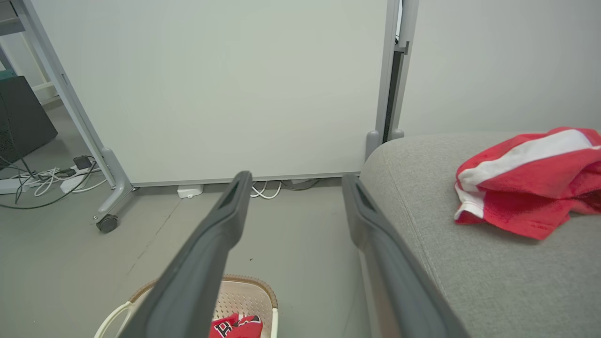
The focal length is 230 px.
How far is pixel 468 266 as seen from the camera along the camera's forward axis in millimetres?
225

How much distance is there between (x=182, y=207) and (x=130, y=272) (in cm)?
27.6

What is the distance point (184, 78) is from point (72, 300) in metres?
0.688

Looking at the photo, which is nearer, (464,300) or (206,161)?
(464,300)

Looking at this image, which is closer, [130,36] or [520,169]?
[520,169]

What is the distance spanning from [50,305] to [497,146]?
104.6 centimetres

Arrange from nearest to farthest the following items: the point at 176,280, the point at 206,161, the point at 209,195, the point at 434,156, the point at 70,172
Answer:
1. the point at 176,280
2. the point at 434,156
3. the point at 206,161
4. the point at 209,195
5. the point at 70,172

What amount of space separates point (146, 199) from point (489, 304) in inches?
42.24

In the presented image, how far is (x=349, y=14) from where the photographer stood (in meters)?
0.574

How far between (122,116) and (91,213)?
444 mm

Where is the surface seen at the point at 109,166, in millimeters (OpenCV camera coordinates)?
(-708, -5, 837)

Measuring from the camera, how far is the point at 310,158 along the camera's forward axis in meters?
0.814

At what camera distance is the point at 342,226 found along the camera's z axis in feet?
2.389

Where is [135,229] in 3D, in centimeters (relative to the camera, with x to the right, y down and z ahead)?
(-57.1, 21.6, 78.8)

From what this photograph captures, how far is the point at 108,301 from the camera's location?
57.5 centimetres

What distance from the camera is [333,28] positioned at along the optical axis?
59.3 centimetres

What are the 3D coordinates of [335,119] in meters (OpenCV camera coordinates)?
(0.116, -0.153, 0.732)

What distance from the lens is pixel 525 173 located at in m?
0.216

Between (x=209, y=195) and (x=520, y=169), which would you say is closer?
(x=520, y=169)

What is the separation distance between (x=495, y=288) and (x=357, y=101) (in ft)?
1.926

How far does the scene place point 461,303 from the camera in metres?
0.204

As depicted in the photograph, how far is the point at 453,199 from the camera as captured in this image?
0.975ft

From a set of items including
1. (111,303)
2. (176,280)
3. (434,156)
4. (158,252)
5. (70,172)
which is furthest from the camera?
(70,172)
